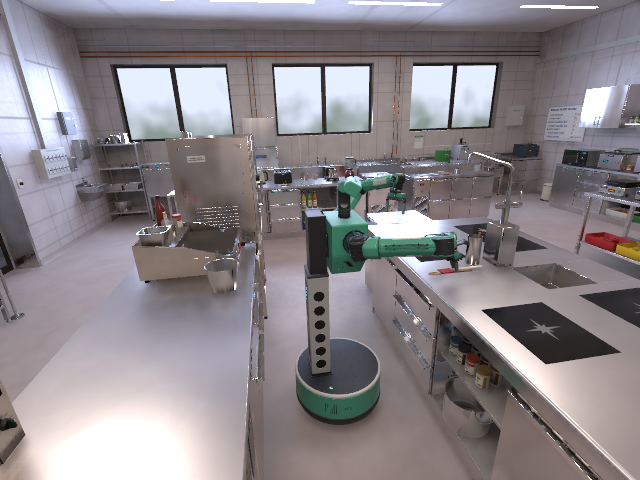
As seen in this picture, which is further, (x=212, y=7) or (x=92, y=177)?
(x=92, y=177)

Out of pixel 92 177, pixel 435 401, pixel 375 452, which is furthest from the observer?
pixel 92 177

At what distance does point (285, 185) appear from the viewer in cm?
521.3

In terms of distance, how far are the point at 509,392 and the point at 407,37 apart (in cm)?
767.6

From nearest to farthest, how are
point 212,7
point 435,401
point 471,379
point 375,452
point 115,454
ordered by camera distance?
point 115,454
point 471,379
point 375,452
point 435,401
point 212,7

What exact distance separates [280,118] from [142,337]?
21.610ft

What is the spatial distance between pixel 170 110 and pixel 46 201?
10.070 ft

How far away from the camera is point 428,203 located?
225.83 inches

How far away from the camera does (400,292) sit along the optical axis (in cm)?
245.0

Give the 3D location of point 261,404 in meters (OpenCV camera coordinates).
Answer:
(-0.343, 0.966, 1.927)

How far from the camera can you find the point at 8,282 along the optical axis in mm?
4218

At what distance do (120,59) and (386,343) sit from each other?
7145mm

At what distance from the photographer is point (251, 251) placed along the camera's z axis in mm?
2546

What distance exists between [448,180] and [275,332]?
13.549ft

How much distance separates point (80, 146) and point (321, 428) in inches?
246.60

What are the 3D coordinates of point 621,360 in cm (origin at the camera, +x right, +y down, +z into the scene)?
(119.0, 47.5, 129.5)

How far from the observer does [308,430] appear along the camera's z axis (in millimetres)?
2044

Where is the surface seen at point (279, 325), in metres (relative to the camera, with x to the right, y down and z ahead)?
(-0.385, 0.813, 3.123)

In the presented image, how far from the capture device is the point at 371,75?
24.002 ft

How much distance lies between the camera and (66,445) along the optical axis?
102.2 centimetres

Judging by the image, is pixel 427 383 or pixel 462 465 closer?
pixel 462 465

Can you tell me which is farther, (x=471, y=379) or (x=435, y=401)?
(x=435, y=401)

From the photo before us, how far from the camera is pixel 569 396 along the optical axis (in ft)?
3.733
